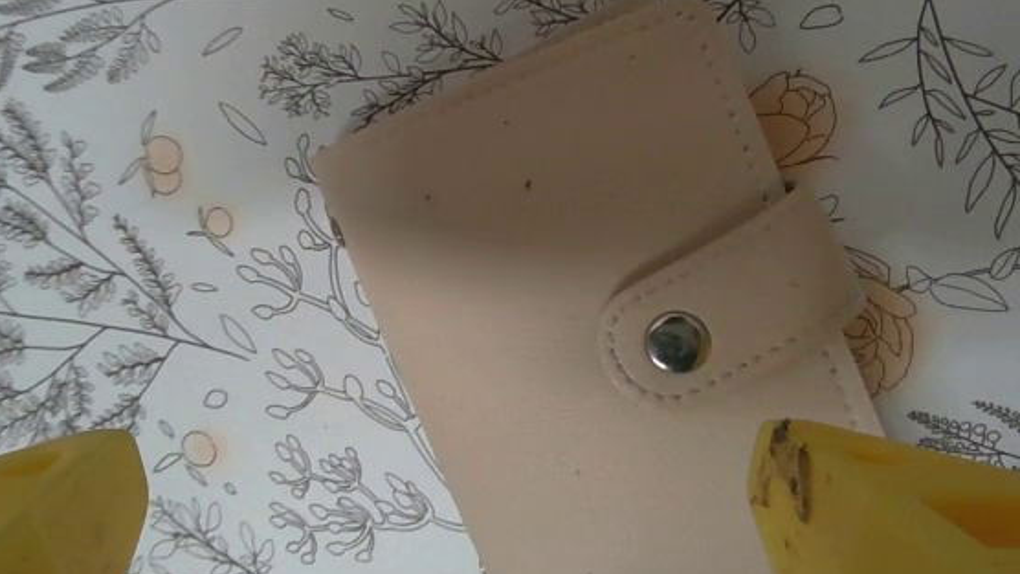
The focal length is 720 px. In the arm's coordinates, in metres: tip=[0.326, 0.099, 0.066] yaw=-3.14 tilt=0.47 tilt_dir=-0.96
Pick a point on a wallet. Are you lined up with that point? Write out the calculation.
Wallet: at (606, 292)
Where the gripper would land: (498, 377)
Gap right in the image ≈ 0.019 m
Gap up in the image ≈ 0.016 m
Image right, in the arm's axes = (cos(yaw), sin(yaw)) = (cos(-3.14), sin(-3.14)) = (-1.000, -0.002)
Image up, in the arm's axes = (-sin(yaw), cos(yaw)) = (0.002, -1.000)
Move = gap right × image right + gap up × image up = 0.019 × (-1.000, -0.002) + 0.016 × (0.002, -1.000) = (-0.019, -0.016) m
New position = tip + move = (0.326, 0.099) + (-0.019, -0.016) = (0.307, 0.083) m
Length of the move = √((-0.019)² + (-0.016)²) = 0.025 m
Lined up (within 0.02 m)? 0.025 ≥ 0.02, so no
